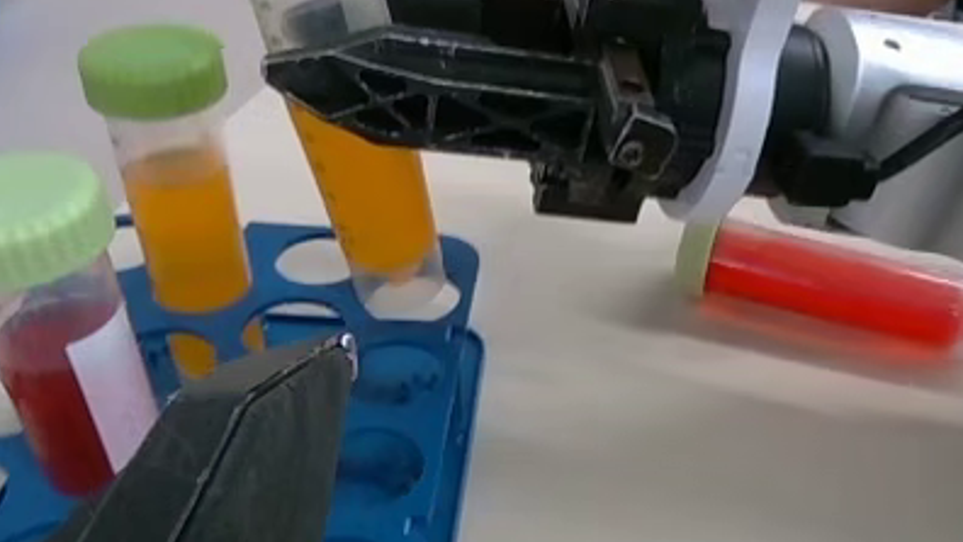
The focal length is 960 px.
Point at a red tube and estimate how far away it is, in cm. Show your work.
Position in the image: (854, 290)
Edges: (844, 326), (861, 253)
Size in pixels = sqrt((861 - 844)**2 + (326 - 253)**2) = 75 px
Actual size ~ 2.7 cm
Depth = focal length * actual size / size in pixels = 960 * 2.7 / 75 = 34.6 cm
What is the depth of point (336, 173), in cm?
24.9
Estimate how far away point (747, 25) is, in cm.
22.0
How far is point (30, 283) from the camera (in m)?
0.18
